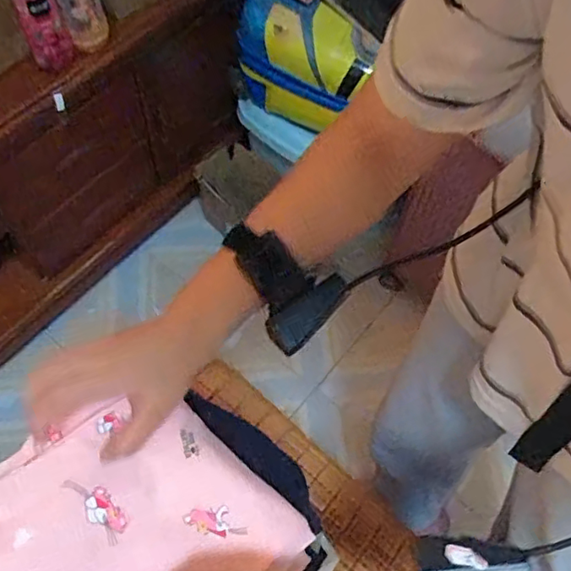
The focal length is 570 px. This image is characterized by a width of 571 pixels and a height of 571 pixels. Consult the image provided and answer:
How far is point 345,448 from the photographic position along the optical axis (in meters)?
1.252

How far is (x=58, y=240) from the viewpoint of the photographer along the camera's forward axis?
4.033 ft

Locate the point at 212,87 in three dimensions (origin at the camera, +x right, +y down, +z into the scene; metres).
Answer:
(-0.158, -0.412, 1.280)

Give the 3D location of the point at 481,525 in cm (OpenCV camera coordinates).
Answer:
(37.1, 46.1, 103.7)

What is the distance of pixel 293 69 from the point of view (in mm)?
1096

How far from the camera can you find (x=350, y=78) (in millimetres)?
1095

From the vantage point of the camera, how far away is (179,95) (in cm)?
122.1

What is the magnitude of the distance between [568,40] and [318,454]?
0.564m

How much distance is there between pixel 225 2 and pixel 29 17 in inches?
15.62

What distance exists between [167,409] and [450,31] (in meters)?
0.298

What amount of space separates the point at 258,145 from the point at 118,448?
1.055 m

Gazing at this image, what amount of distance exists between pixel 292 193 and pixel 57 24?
664 millimetres

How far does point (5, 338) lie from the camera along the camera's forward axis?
4.070 feet

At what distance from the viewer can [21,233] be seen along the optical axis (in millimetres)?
1136

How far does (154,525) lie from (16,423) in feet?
3.250

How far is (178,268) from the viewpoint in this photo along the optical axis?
155.2cm

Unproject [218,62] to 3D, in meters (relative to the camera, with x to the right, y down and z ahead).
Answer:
(-0.139, -0.445, 1.229)

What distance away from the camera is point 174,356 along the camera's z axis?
0.411 metres
